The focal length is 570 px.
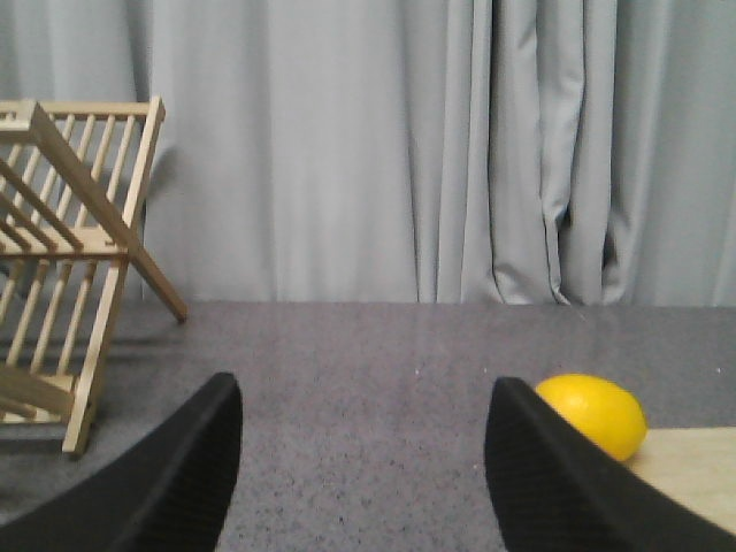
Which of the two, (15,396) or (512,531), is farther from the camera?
(15,396)

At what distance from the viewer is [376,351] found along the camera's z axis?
25.16 inches

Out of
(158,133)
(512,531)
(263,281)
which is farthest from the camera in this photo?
(263,281)

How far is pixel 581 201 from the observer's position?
73.1cm

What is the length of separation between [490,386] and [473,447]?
108 millimetres

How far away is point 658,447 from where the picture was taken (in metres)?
0.443

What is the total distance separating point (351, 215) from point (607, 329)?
1.154 ft

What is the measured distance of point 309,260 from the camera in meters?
0.780

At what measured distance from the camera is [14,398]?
14.98 inches

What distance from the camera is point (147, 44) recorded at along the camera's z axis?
27.55 inches

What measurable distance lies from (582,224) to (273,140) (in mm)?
418

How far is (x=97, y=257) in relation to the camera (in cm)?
51.8

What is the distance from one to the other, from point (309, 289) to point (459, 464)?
39.0cm

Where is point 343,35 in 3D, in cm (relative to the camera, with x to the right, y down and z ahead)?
(-3.0, -26.0, 68.1)

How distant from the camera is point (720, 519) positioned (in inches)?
14.46

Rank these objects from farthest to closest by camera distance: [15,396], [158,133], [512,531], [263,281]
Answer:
[263,281], [158,133], [15,396], [512,531]

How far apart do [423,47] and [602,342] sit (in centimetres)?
41.7

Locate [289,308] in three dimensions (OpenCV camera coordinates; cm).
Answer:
(-10.6, 7.5, 75.6)

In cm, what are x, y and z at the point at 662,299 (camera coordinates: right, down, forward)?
(41.5, 6.6, 80.7)

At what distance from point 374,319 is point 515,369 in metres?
0.197

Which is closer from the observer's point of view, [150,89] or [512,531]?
[512,531]

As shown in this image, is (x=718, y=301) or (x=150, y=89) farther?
(x=718, y=301)

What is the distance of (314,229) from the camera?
2.532 feet
